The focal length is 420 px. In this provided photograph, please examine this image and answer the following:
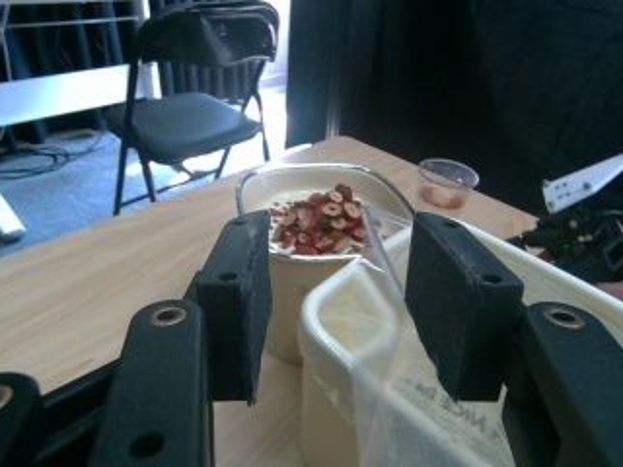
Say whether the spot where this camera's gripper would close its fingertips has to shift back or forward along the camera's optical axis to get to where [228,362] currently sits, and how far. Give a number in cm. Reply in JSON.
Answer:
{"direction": "back", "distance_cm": 3.6}

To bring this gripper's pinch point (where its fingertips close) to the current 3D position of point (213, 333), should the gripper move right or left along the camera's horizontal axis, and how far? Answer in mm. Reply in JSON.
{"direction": "left", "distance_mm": 25}

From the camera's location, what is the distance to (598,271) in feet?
1.316

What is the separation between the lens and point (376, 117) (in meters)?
1.711

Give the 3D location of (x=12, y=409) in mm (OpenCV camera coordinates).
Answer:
(-37, 22, 50)

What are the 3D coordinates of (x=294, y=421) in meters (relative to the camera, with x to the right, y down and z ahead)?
(-0.013, 0.148, 0.333)

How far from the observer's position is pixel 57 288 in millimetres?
424

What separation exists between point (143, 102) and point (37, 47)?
81.6cm

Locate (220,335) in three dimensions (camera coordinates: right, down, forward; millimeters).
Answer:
(-16, 18, 76)

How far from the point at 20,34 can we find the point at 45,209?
0.732 metres

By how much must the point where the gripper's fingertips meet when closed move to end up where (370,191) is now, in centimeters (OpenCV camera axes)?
(5.0, -4.8, 29.3)

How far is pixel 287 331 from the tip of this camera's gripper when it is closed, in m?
0.249

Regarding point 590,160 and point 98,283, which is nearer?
point 98,283

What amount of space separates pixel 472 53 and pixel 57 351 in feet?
4.727

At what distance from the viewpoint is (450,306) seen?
85 mm

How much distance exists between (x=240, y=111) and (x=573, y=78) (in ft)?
3.204

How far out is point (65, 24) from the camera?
68.13 inches

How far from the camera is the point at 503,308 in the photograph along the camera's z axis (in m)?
0.076

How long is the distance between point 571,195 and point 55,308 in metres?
0.510

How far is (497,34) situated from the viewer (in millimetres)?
1309

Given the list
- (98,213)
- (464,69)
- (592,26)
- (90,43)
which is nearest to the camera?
(592,26)

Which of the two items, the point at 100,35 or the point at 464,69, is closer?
the point at 464,69

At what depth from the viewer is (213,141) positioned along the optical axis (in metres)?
1.164

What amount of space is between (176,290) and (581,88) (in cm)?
127.9

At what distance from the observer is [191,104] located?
4.389 ft

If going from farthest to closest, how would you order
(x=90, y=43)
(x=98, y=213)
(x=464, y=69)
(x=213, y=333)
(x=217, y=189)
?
1. (x=90, y=43)
2. (x=98, y=213)
3. (x=464, y=69)
4. (x=217, y=189)
5. (x=213, y=333)

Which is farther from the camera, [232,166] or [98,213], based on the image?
[232,166]
